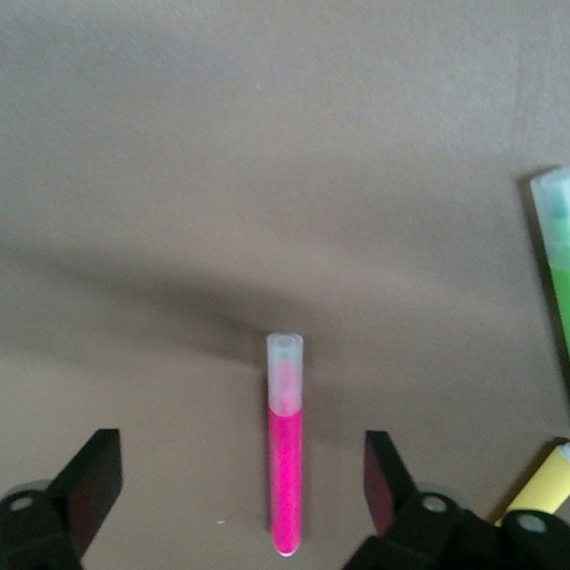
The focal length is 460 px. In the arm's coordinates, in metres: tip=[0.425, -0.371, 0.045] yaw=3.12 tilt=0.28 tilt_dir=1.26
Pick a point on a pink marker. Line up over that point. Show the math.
Pink marker: pixel (285, 474)
Where the gripper would land: (258, 381)
Error right in the picture ~ 0.012 m
Error up in the picture ~ -0.048 m
Picture right, in the arm's axes = (cos(yaw), sin(yaw)) = (cos(3.12), sin(3.12)) = (-1.000, 0.022)
Picture up, in the arm's axes = (-sin(yaw), cos(yaw)) = (-0.022, -1.000)
Move = error right * picture right + error up * picture up = 0.012 * (-1.000, 0.022) + (-0.048) * (-0.022, -1.000) = (-0.011, 0.048) m
New position = tip + move = (0.425, -0.371) + (-0.011, 0.048) = (0.414, -0.323) m
Distance to move = sqrt((-0.011)**2 + 0.048**2) = 0.049 m
Lined up to begin with (within 0.02 m)? 0.049 >= 0.02, so no
